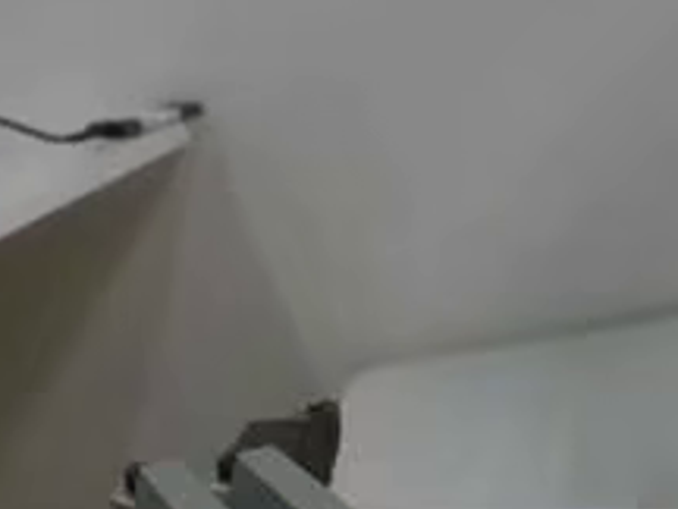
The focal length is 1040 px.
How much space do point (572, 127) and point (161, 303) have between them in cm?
34.8

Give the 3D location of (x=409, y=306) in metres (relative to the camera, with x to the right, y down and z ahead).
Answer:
(0.056, 0.038, 0.784)

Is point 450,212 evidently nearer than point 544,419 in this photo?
No

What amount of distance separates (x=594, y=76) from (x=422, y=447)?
277 millimetres

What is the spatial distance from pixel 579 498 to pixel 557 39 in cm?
32.2

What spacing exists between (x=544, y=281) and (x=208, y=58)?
29.5cm

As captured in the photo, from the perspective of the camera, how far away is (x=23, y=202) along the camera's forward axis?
0.572 metres

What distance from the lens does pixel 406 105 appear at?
74.1 centimetres

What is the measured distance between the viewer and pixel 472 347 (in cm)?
78.1

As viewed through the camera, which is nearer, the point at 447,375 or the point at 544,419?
the point at 544,419

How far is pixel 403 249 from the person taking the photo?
0.773 metres

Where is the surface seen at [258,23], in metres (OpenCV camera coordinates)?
(-0.055, -0.166, 0.753)

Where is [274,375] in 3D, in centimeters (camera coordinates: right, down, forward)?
(-4.6, 9.3, 82.9)

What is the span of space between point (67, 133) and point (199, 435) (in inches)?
10.15

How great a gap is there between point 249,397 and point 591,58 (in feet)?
1.229

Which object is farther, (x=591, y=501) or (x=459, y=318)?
(x=459, y=318)

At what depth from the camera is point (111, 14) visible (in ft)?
2.564

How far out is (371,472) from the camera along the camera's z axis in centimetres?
62.9

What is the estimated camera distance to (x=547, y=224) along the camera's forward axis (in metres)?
0.738

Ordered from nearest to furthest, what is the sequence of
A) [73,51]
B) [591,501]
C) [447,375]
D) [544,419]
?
[591,501]
[544,419]
[447,375]
[73,51]

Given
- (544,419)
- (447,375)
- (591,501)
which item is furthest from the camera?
(447,375)

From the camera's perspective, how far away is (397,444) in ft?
2.139

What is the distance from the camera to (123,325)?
2.790ft
